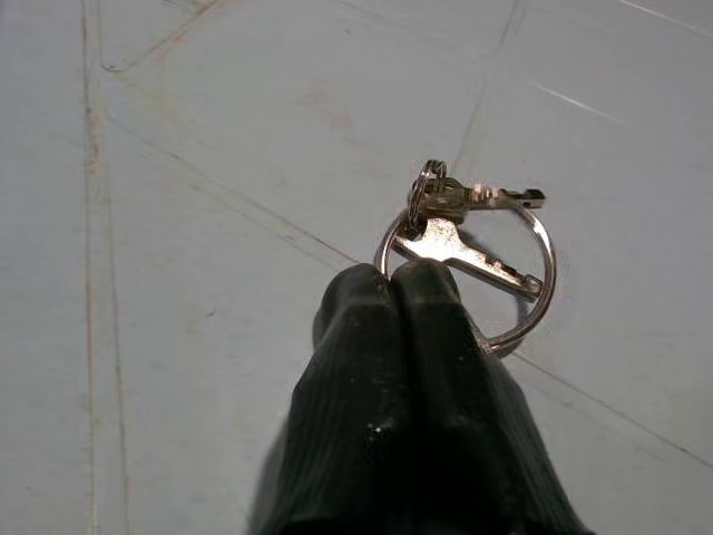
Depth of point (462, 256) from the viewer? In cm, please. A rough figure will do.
12 centimetres.

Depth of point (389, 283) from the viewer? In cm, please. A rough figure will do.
9 centimetres.

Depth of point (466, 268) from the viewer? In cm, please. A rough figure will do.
12 centimetres.

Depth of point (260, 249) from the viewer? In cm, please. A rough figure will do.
12 centimetres.

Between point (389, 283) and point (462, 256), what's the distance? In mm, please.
32 millimetres.

